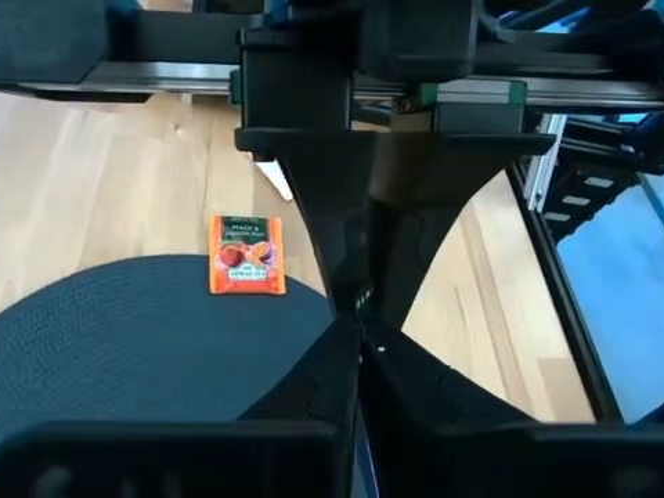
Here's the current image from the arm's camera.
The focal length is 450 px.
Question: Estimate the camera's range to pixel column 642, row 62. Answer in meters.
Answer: 0.116 m

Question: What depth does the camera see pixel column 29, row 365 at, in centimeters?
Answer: 30.7 cm

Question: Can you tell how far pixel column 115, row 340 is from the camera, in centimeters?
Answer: 33.4 cm

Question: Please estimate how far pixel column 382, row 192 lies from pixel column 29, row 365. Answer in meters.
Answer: 0.302 m

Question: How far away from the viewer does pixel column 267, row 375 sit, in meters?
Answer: 0.355 m

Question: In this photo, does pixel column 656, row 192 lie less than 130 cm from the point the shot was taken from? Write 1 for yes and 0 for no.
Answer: 0

